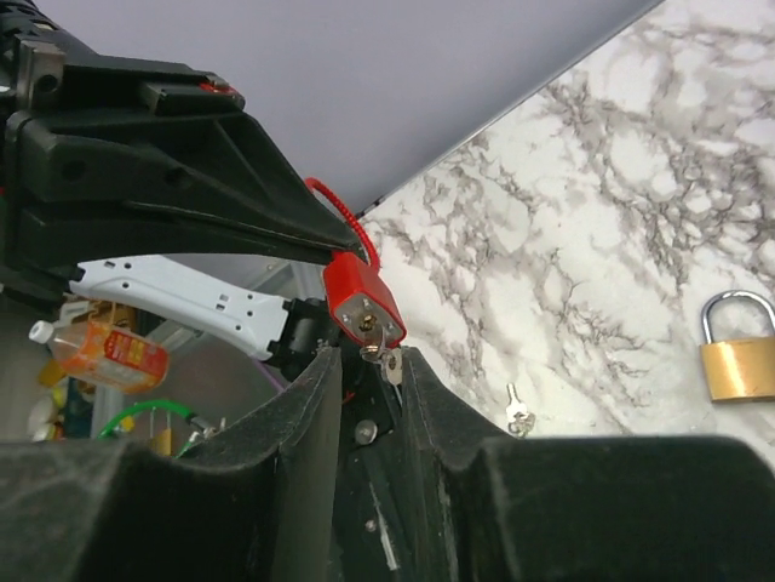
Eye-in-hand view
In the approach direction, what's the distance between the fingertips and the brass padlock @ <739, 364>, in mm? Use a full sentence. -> Along the gripper's pointing direction, the brass padlock @ <739, 364> lies ahead of the fingertips by 124 mm.
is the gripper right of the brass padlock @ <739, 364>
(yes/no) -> No
